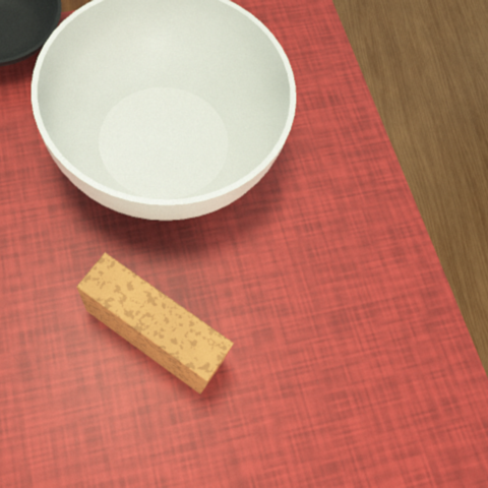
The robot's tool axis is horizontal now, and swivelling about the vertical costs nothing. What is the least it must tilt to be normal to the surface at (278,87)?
approximately 9°
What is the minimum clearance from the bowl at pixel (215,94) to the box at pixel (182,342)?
approximately 0.034 m
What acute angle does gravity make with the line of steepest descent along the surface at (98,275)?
approximately 90°
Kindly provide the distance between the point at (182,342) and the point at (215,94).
approximately 0.232 m
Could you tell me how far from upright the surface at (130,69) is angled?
approximately 43°
